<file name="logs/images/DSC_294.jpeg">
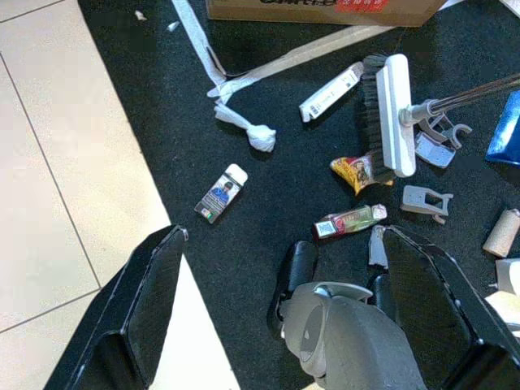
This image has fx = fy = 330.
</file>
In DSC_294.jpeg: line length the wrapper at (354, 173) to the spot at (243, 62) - 12.9 inches.
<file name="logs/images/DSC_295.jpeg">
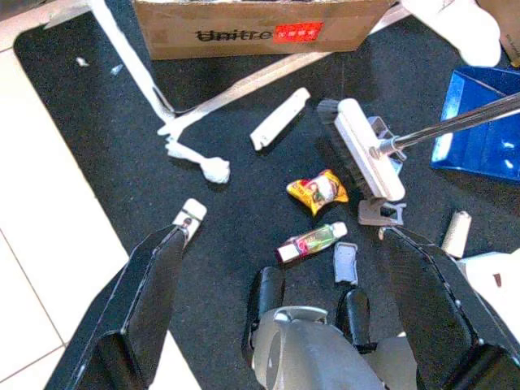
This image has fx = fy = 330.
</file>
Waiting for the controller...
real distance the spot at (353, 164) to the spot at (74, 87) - 23.5 inches.
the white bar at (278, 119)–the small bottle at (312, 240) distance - 10.5 inches.
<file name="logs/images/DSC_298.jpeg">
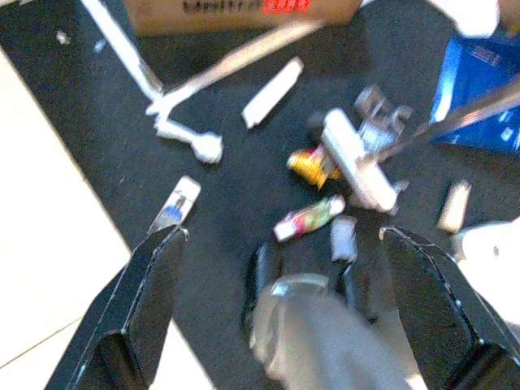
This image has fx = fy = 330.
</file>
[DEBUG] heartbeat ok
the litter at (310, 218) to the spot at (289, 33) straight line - 15.9 inches.
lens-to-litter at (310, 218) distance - 26.7 inches.
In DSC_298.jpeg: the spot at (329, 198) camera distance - 27.8 inches.
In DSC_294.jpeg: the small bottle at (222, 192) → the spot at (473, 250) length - 22.5 inches.
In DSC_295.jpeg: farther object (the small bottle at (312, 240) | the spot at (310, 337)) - The small bottle at (312, 240).
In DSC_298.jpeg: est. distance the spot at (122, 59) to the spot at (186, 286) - 18.8 inches.
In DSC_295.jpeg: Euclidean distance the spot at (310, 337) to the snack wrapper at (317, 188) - 16.1 inches.
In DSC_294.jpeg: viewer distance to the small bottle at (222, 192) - 25.9 inches.
